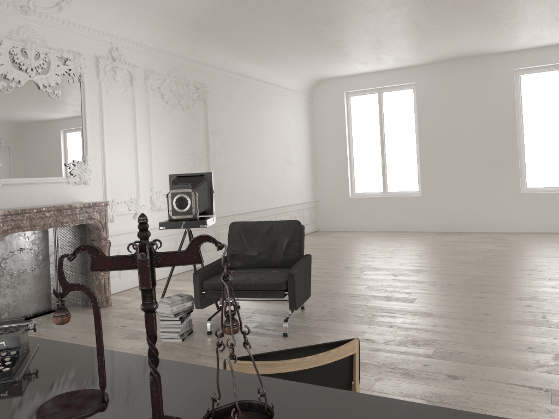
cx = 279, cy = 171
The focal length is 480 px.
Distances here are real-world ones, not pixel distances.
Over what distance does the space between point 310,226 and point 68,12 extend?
764 cm

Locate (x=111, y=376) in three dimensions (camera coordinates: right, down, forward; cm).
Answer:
(-48, 59, 139)

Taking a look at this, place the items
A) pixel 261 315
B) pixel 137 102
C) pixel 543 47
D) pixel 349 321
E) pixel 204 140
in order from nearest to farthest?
pixel 349 321, pixel 261 315, pixel 137 102, pixel 204 140, pixel 543 47

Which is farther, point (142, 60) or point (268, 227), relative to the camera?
point (142, 60)

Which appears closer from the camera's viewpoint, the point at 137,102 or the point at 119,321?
the point at 119,321

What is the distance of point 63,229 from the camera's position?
5741 mm

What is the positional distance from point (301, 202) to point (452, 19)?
5.38 metres

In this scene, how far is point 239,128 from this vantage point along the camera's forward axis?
9276 mm

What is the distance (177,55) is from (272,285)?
471 centimetres

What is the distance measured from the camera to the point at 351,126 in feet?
39.5

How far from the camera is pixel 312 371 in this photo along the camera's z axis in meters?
1.90

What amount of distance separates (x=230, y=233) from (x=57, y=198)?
2157mm

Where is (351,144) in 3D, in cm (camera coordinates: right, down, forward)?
(179, -66, 1204)

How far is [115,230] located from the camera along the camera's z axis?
6432mm

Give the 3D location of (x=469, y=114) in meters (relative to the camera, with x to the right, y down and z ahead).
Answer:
(4.17, -1.25, 10.62)

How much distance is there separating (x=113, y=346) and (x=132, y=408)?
3.43 m

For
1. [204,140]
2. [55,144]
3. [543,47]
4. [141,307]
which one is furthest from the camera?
[543,47]

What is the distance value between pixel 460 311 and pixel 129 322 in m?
3.37

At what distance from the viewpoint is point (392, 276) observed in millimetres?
6558

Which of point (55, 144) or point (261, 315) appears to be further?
point (55, 144)

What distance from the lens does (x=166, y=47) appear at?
747cm

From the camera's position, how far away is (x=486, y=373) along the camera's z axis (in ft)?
10.9

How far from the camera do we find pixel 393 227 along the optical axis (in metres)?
11.4
